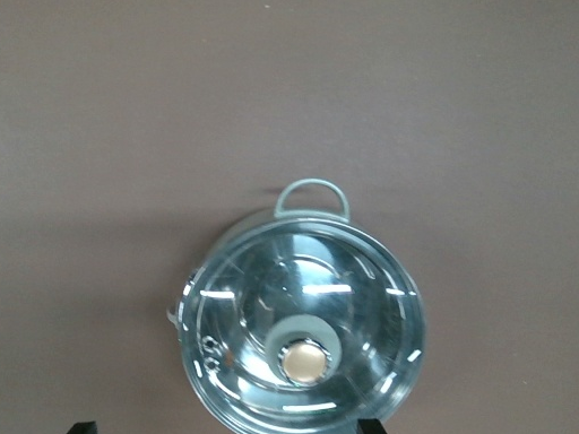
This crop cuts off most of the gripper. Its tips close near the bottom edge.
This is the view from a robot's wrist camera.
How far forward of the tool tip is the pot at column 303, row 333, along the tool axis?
22.5 centimeters
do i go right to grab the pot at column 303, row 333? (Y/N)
Y
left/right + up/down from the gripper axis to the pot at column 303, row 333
right 5.4 centimeters, down 2.5 centimeters
